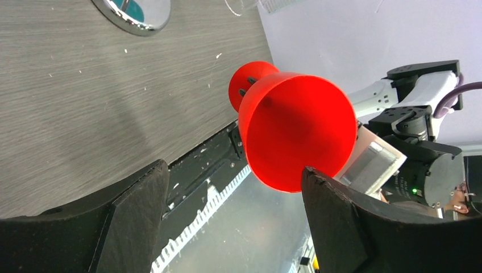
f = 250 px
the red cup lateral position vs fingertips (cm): right 5.1
